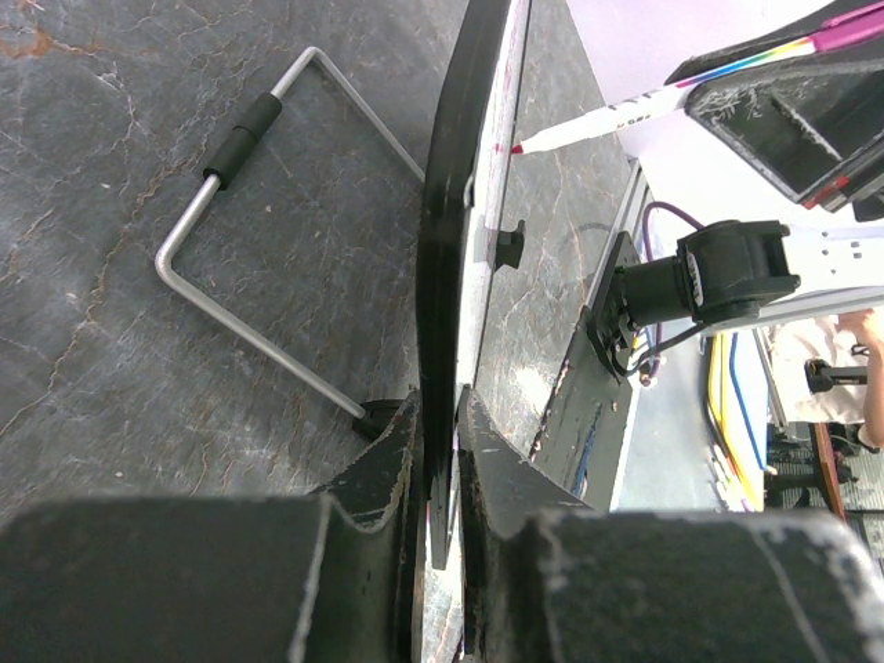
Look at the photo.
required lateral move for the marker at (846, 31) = right
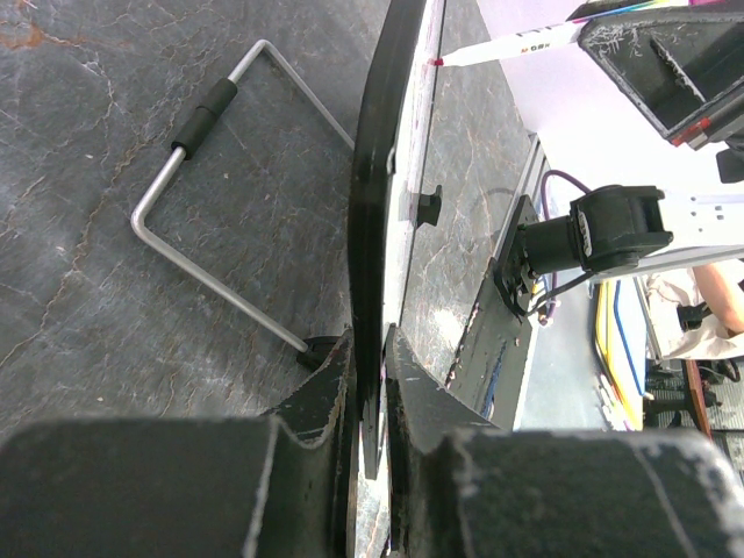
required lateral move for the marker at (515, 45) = right
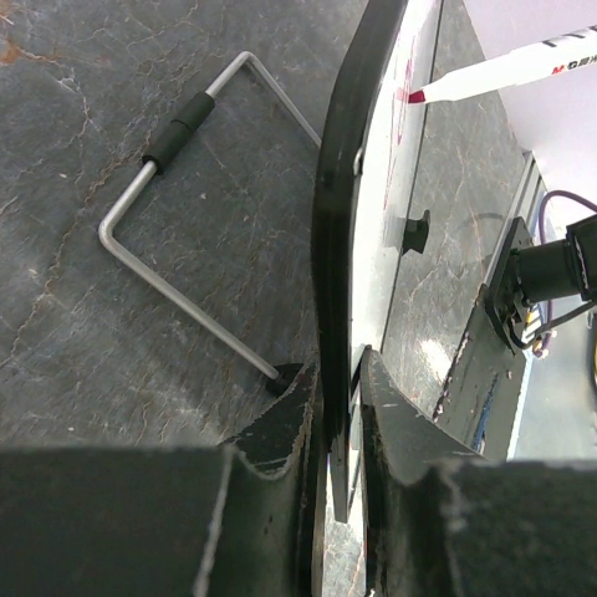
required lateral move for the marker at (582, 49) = right
